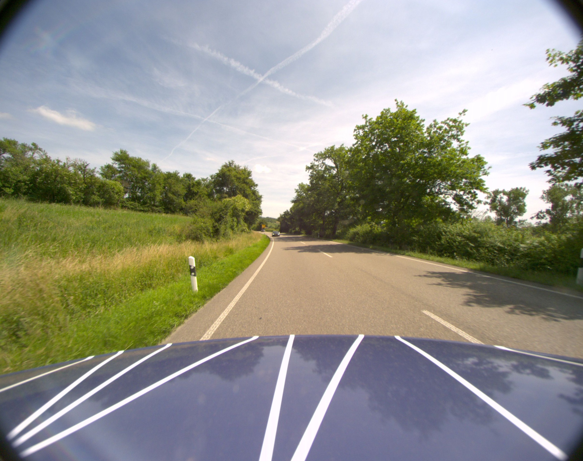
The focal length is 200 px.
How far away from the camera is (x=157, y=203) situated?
1613 inches

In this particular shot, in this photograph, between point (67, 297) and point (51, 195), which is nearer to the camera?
point (67, 297)

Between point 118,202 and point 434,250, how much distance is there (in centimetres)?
4073

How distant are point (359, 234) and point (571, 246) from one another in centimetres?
1684

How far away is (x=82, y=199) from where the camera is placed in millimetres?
25590

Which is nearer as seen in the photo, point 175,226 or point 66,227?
point 66,227

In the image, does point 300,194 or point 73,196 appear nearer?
point 73,196

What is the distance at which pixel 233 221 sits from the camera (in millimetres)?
26639

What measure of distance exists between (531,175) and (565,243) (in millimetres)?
3396

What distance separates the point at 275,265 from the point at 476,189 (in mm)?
15587

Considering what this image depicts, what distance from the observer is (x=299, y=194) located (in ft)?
145

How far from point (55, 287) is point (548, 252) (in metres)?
14.7

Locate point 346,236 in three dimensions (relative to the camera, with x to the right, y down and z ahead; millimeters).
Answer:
(7286, 479, 27483)

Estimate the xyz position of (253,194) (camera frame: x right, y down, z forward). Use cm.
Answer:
(-804, -770, 4160)

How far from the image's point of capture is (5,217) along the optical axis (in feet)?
27.3

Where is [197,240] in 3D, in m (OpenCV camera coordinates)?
(-7.60, 0.59, 16.36)

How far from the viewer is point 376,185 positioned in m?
15.5

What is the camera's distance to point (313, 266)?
30.6 ft

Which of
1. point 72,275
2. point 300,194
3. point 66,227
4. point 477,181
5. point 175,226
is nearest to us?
point 72,275

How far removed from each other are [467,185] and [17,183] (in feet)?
127

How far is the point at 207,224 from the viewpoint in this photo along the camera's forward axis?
17.6m

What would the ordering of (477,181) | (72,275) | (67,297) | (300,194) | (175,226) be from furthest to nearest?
1. (300,194)
2. (175,226)
3. (477,181)
4. (72,275)
5. (67,297)

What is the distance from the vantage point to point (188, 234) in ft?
52.2
